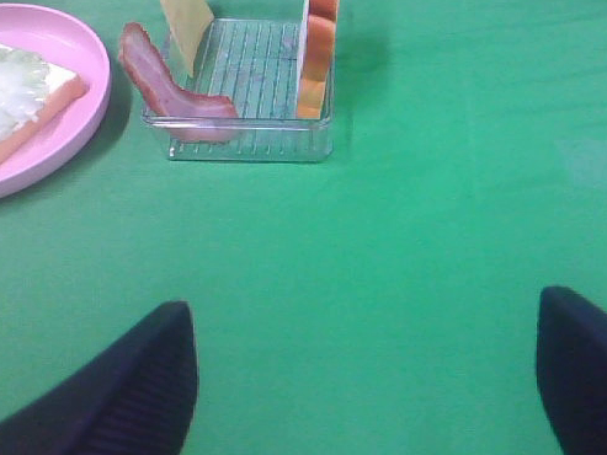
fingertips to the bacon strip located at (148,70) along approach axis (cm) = 33.3
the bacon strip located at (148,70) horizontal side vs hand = left
